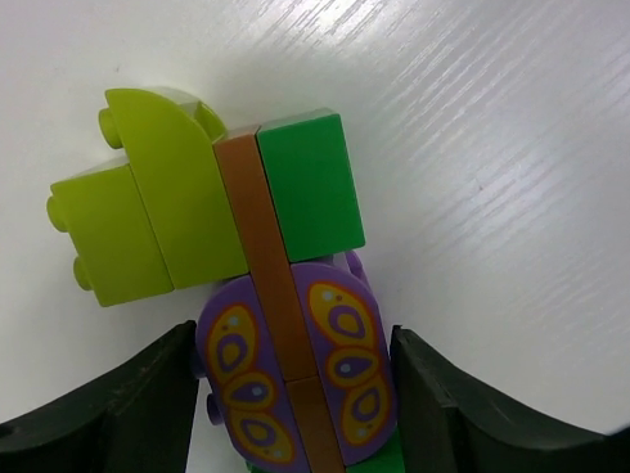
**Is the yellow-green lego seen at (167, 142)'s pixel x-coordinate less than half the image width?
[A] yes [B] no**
[A] yes

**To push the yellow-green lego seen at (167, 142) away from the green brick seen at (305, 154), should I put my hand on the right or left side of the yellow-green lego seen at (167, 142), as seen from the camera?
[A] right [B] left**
[A] right

